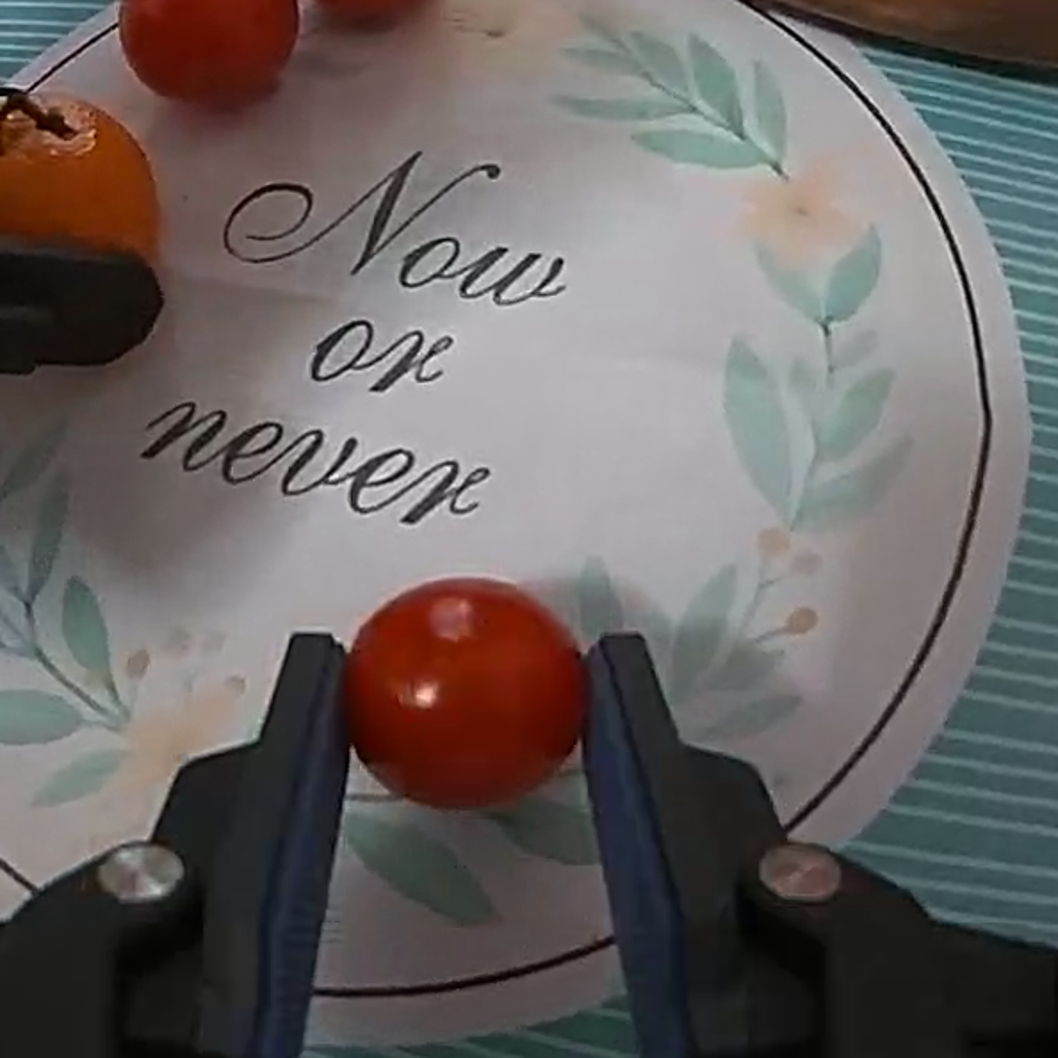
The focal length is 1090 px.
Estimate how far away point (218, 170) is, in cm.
18.8
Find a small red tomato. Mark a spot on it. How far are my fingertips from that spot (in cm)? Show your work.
Where the fingertips would meet: pixel (472, 680), depth ≈ 12.9 cm
Small red tomato: pixel (463, 695), depth ≈ 11.1 cm
Ahead = object depth − fingertip depth = 11.1 − 12.9 = -1.8 cm
Right of the fingertips ≈ -0.1 cm
Down from the fingertips ≈ -0.3 cm
Straight-line distance = √(ahead² + right² + down²) = √((-1.8)² + (-0.1)² + (-0.3)²) = 1.8 cm
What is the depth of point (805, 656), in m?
0.137
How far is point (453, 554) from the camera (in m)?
0.150
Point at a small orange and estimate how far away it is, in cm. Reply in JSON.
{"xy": [38, 164], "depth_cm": 15.1}
